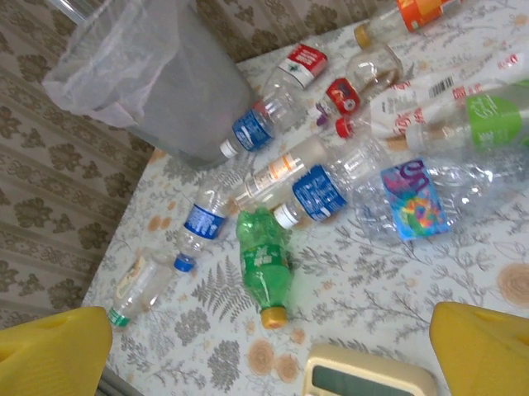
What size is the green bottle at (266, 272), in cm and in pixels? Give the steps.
Physical span: about 15.4 cm
Endpoints: (255, 211), (276, 327)
Apparent span = sqrt((276 - 255)^2 + (327 - 211)^2) = 118 px
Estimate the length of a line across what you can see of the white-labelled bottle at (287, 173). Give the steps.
Physical span: about 15.2 cm
Endpoints: (240, 209), (325, 145)
Apparent span = sqrt((325 - 240)^2 + (209 - 145)^2) = 106 px
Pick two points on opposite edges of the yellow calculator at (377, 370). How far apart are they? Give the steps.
Physical span: about 11.7 cm
Endpoints: (305, 370), (425, 370)
Apparent span = 425 - 305 = 120 px
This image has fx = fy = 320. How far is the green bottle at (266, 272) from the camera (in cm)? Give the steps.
Depth = focal length * physical span / apparent span = 320 * 15.4 / 118 = 41.8 cm
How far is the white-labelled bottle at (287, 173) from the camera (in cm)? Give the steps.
Depth = focal length * physical span / apparent span = 320 * 15.2 / 106 = 45.9 cm
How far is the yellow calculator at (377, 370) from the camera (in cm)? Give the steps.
Depth = focal length * physical span / apparent span = 320 * 11.7 / 120 = 31.2 cm
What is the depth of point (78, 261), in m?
0.754
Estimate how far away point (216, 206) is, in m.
0.513
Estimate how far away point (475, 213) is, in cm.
33.6
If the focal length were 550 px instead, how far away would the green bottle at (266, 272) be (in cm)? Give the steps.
Depth = focal length * physical span / apparent span = 550 * 15.4 / 118 = 71.8 cm
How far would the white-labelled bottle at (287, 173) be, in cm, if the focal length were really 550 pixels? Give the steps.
Depth = focal length * physical span / apparent span = 550 * 15.2 / 106 = 78.9 cm
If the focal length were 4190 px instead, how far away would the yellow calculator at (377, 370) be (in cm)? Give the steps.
Depth = focal length * physical span / apparent span = 4190 * 11.7 / 120 = 408.5 cm
